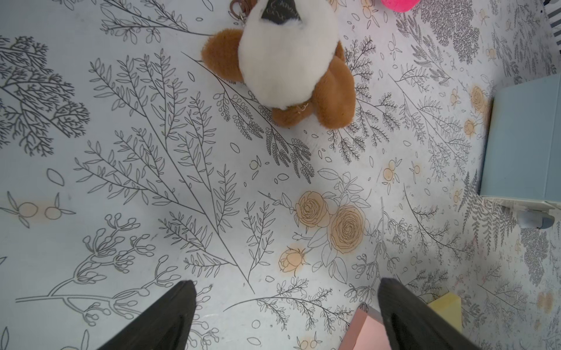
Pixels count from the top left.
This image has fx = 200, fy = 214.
the plush toy near column 285, row 55 in-plane TCP correction ... right 0.1 centimeters; up 9.4 centimeters
the plush toy near column 285, row 55 forward offset from the jaw tips along the gripper's pointing direction ... 6.2 centimeters
